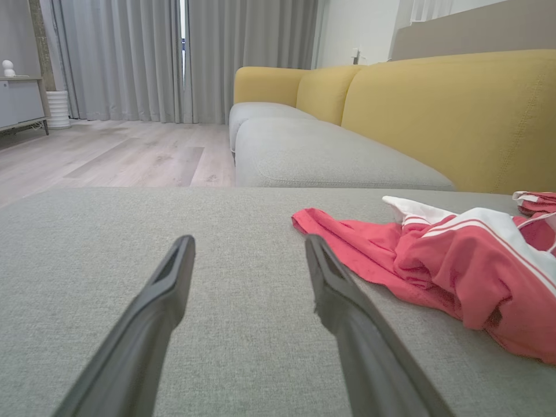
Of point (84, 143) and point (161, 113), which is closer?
point (84, 143)

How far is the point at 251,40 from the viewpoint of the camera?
3392mm

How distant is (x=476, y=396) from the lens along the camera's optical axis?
0.625ft

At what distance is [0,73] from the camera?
2.187m

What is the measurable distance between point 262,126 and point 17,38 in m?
2.871

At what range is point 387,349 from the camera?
0.203 ft

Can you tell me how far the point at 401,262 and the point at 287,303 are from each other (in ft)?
0.377

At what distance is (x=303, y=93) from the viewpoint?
2.580 m

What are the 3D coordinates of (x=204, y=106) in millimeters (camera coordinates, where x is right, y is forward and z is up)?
(-943, 3582, 1301)

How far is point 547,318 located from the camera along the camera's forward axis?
193 millimetres

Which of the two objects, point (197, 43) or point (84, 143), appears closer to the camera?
point (84, 143)

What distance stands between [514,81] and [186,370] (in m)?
0.931

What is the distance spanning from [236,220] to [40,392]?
24.8 centimetres

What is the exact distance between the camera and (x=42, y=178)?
1.458 m

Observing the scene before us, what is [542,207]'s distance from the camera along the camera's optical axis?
1.468 ft

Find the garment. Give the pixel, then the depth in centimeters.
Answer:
(463, 271), 21.2 centimeters

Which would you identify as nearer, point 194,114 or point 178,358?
point 178,358

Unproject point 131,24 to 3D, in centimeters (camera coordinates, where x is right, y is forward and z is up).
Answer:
(-166.8, 309.3, 210.8)
